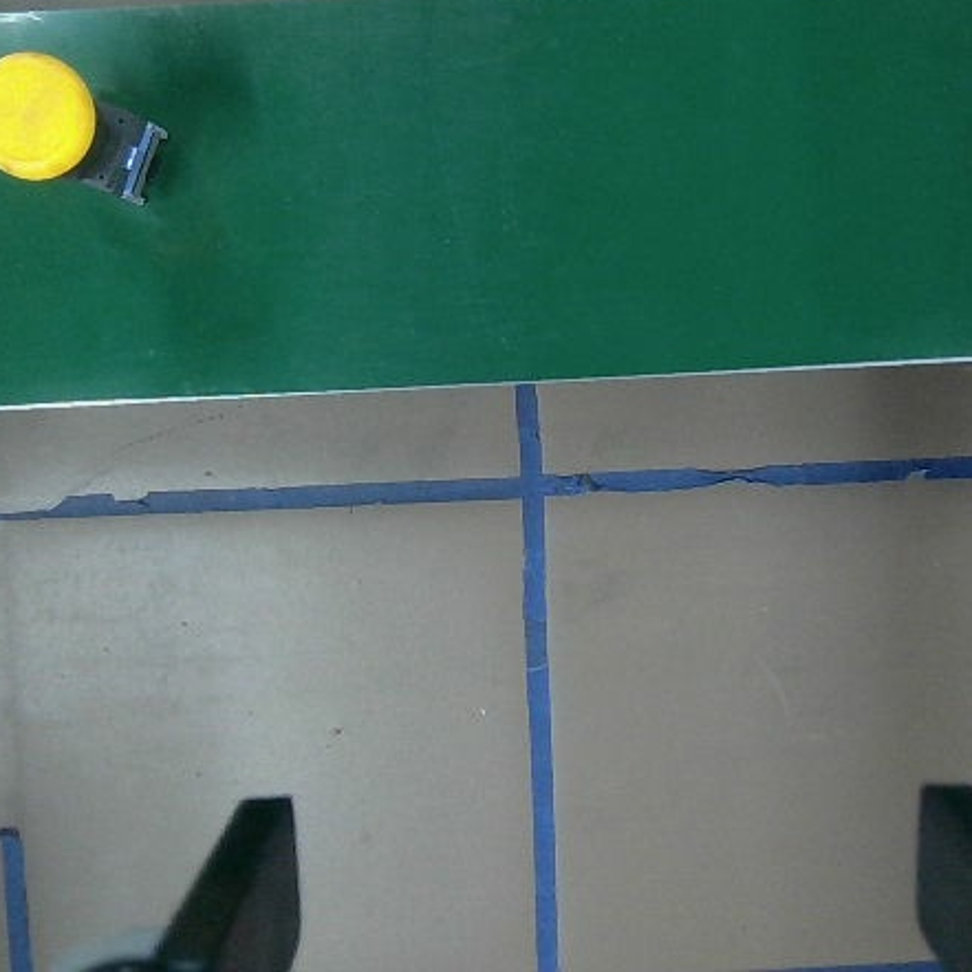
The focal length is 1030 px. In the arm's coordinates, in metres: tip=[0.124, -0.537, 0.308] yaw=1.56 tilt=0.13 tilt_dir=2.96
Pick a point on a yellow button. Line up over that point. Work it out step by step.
Yellow button: pixel (27, 106)
Going straight down, the gripper lands at: (539, 576)
Offset right in the image: about -0.173 m
Offset up in the image: about 0.178 m
Image right, in the arm's axes = (cos(yaw), sin(yaw)) = (cos(1.56), sin(1.56)) = (0.011, 1.000)
Image up, in the arm's axes = (-sin(yaw), cos(yaw)) = (-1.000, 0.011)
Move = offset right * image right + offset up * image up = -0.173 * (0.011, 1.000) + 0.178 * (-1.000, 0.011) = (-0.180, -0.171) m
New position = tip + move = (0.124, -0.537) + (-0.180, -0.171) = (-0.056, -0.708) m
Distance to move = sqrt((-0.180)^2 + (-0.171)^2) = 0.248 m
Already lined up (within 0.02 m)? 0.248 >= 0.02, so no
